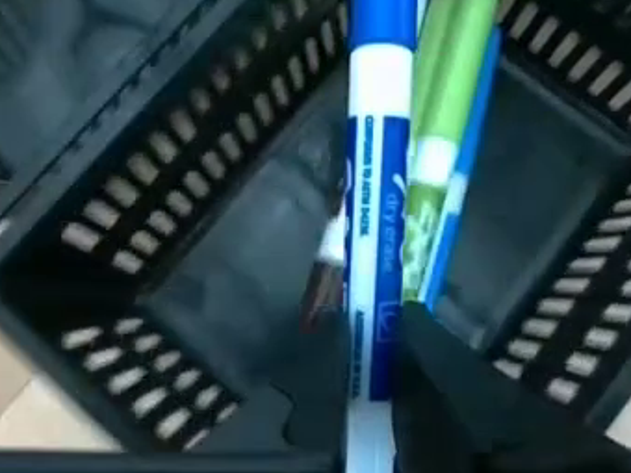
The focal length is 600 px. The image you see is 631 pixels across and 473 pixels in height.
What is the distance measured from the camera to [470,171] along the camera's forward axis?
0.578 ft

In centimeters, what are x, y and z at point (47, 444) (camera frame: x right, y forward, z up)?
(-7.6, 16.9, -5.9)

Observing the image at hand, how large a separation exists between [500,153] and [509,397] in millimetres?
119

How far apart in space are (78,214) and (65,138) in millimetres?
18

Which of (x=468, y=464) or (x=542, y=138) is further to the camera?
(x=542, y=138)

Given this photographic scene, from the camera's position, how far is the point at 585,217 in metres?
0.172

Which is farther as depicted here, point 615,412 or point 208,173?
point 208,173

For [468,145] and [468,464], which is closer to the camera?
[468,464]

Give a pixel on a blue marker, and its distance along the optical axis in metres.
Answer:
(383, 112), 0.095 metres

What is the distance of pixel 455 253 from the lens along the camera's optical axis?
17.2 centimetres

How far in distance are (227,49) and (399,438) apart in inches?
3.78

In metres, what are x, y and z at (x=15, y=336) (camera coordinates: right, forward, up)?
(-0.064, 0.125, -0.021)

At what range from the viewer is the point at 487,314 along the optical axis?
0.168 meters

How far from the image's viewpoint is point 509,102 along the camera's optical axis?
0.180m

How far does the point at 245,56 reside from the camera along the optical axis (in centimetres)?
14.8

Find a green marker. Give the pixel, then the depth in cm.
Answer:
(448, 75), 16.1 cm

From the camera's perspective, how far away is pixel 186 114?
14.4 centimetres

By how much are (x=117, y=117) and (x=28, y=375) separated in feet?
0.292

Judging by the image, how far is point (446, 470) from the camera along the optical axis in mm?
69
